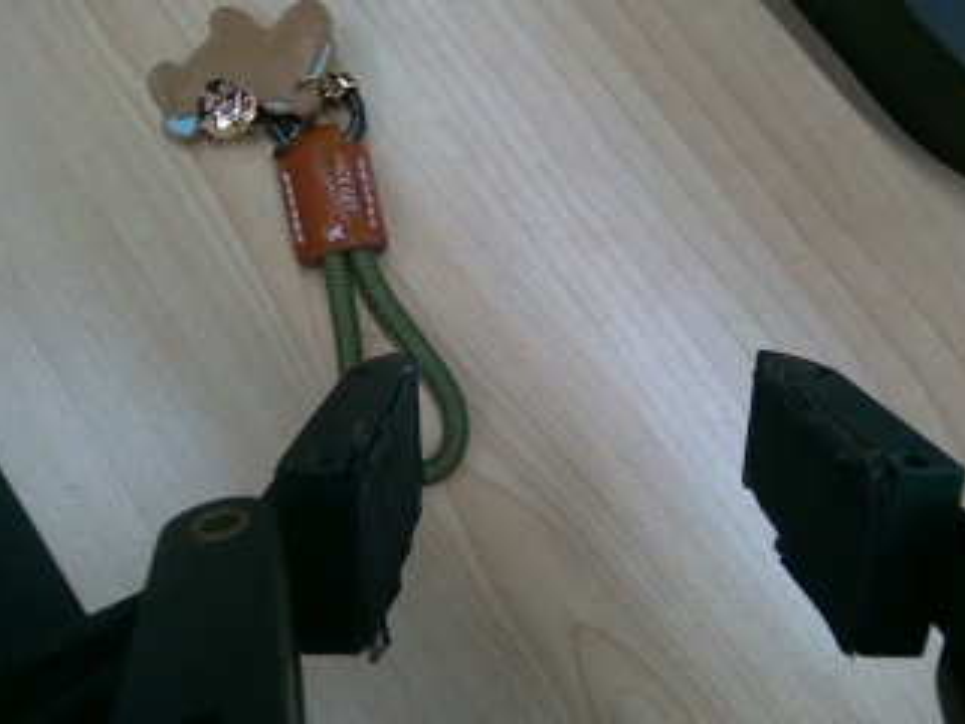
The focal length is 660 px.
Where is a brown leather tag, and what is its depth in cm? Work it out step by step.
Pixel: (324, 167)
Edges: (283, 203), (372, 183)
Size in pixels = √((372 - 283)² + (203 - 183)²) = 91 px
Actual size ≈ 2.5 cm
Distance = focal length × actual size / size in pixels = 660 × 2.5 / 91 = 18.1 cm
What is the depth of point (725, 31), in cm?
19.9
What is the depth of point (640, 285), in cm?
18.7
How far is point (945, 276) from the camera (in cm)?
18.9
